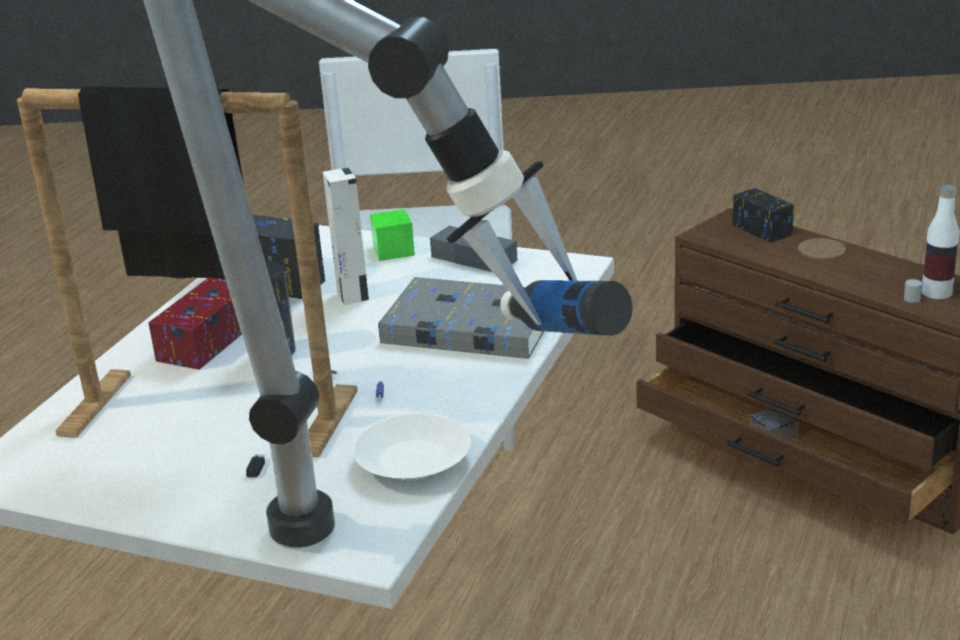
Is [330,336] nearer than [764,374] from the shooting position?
Yes

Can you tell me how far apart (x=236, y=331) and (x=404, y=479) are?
0.473 meters

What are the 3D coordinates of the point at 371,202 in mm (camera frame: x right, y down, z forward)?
(-366, -396, 4628)

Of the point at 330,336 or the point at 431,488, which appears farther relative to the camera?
the point at 330,336

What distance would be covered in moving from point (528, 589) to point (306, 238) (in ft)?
4.423

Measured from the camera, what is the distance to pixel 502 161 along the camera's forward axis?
1271 mm

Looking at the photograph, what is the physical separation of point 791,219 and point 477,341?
137.4 centimetres

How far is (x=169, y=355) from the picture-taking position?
193.6cm

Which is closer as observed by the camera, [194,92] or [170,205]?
[194,92]

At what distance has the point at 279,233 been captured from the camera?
6.817 ft

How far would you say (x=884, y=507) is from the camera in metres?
2.750

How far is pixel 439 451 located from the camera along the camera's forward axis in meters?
1.699

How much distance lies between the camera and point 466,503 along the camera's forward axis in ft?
10.054

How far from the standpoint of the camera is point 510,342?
1895 millimetres

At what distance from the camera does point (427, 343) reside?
193.9 cm

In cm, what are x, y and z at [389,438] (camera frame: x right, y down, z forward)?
(-11.4, 14.9, 172.3)

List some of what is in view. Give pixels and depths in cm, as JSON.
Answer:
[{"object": "bottle", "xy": [574, 306], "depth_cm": 128.6}, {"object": "plug", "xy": [255, 465], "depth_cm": 168.6}]

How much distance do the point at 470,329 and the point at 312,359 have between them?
276 mm
